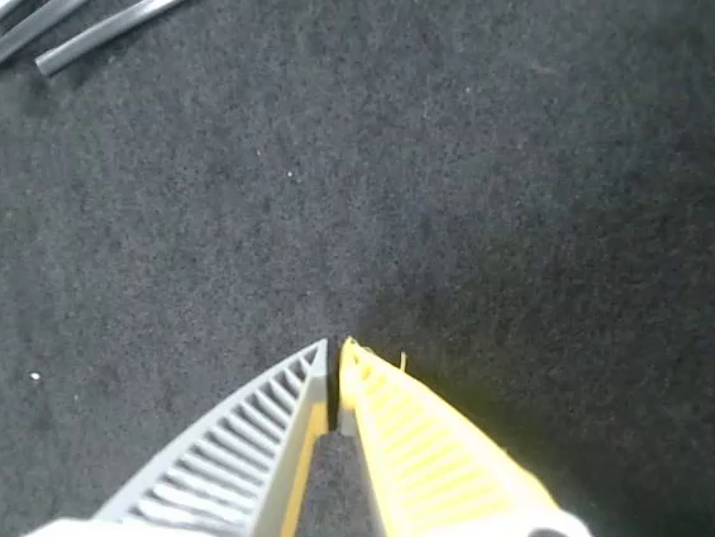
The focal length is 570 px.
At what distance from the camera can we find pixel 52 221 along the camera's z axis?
0.16 metres

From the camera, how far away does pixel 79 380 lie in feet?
0.51

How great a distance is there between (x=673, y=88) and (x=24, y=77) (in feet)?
0.53

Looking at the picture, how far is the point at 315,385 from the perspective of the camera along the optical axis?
111 millimetres

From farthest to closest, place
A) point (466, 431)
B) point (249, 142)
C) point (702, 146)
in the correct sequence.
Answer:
point (249, 142) > point (702, 146) > point (466, 431)

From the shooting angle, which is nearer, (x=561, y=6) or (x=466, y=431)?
(x=466, y=431)

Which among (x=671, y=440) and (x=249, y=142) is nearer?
(x=671, y=440)

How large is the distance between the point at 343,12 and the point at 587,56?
56 mm

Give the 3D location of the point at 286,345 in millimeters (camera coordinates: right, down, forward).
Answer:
(-17, 18, 138)

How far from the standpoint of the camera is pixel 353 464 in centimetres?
13.3

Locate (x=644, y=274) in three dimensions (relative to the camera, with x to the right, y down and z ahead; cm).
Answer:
(5.9, 0.1, 11.8)

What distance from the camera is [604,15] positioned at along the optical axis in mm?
120

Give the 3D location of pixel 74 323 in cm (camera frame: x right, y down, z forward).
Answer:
(-7.5, 1.5, 15.5)

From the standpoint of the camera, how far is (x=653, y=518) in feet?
0.38

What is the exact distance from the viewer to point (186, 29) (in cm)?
14.7

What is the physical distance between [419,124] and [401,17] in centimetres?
2.5

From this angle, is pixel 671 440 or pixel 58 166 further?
pixel 58 166

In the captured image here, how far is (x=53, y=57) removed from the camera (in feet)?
0.52

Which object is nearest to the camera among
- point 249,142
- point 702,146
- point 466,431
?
point 466,431

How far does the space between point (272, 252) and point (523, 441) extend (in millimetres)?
71

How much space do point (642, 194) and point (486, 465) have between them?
0.219 ft

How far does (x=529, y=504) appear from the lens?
8.0 cm
